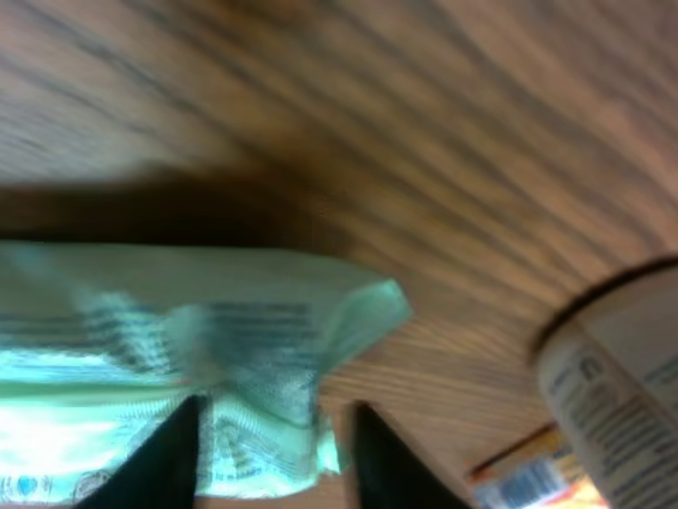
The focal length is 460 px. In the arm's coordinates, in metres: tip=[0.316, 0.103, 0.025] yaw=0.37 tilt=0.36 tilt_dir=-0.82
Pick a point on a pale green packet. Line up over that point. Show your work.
Pale green packet: pixel (23, 348)
Going straight down, the gripper lands at: (273, 392)
Gap right in the picture ≈ -0.048 m
Gap up in the picture ≈ 0.017 m
Picture right, in the arm's axes = (cos(yaw), sin(yaw)) = (cos(0.37), sin(0.37)) = (0.932, 0.362)
Picture up, in the arm's axes = (-sin(yaw), cos(yaw)) = (-0.362, 0.932)
Move = gap right × picture right + gap up × picture up = -0.048 × (0.932, 0.362) + 0.017 × (-0.362, 0.932) = (-0.051, -0.002) m
Target = tip + move = (0.316, 0.103) + (-0.051, -0.002) = (0.265, 0.101) m
Distance to move = √((-0.051)² + (-0.002)²) = 0.051 m
Lined up before the move (within 0.02 m)? 0.051 ≥ 0.02, so no
